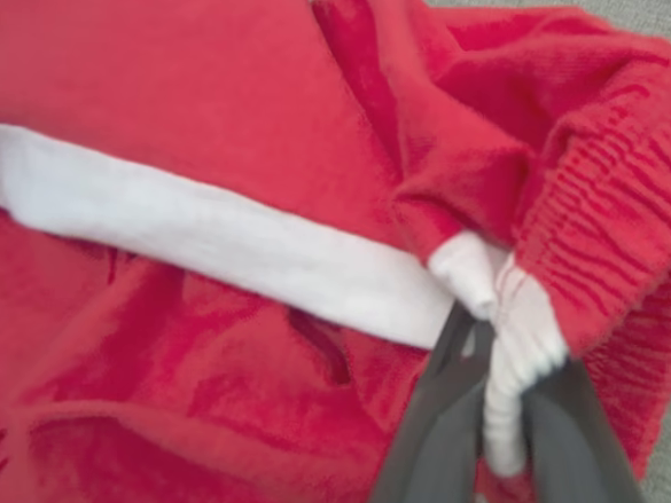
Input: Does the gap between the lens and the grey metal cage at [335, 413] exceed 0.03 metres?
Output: I don't see the grey metal cage anywhere in the frame.
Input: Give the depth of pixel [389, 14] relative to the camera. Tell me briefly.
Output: About 0.120 metres.
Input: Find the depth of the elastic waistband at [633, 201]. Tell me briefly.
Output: 0.070 metres, roughly.
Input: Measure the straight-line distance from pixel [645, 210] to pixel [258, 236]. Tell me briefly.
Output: approx 0.077 metres
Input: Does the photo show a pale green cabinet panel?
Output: no
